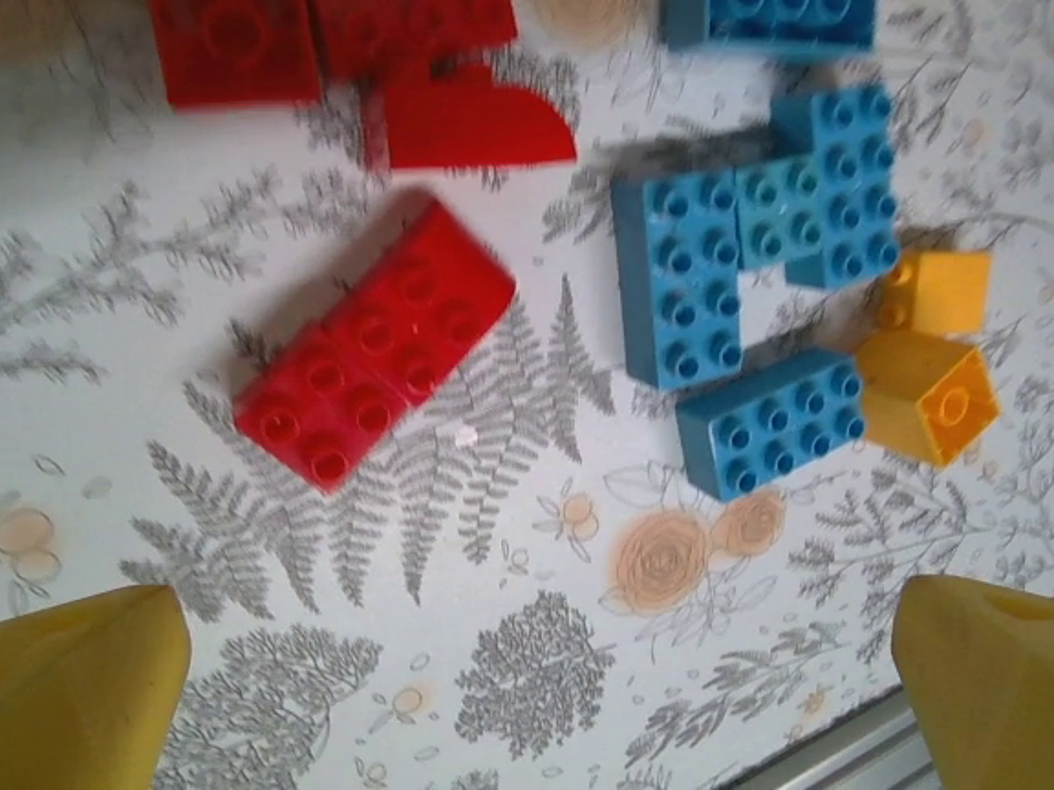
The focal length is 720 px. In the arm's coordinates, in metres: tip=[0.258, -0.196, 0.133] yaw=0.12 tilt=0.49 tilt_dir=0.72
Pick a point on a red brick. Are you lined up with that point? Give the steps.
Red brick: pixel (374, 342)
Going straight down, the gripper lands at: (381, 426)
Error right in the image ≈ 0.001 m
Error up in the image ≈ 0.022 m
Image right, in the arm's axes = (cos(yaw), sin(yaw)) = (cos(0.12), sin(0.12)) = (0.993, 0.120)
Image up, in the arm's axes = (-sin(yaw), cos(yaw)) = (-0.120, 0.993)
Move = error right * image right + error up * image up = 0.001 * (0.993, 0.120) + 0.022 * (-0.120, 0.993) = (-0.002, 0.022) m
Target = tip + move = (0.258, -0.196) + (-0.002, 0.022) = (0.256, -0.174) m
Length of the move = sqrt((-0.002)^2 + 0.022^2) = 0.022 m
Lined up (within 0.02 m)? 0.022 >= 0.02, so no
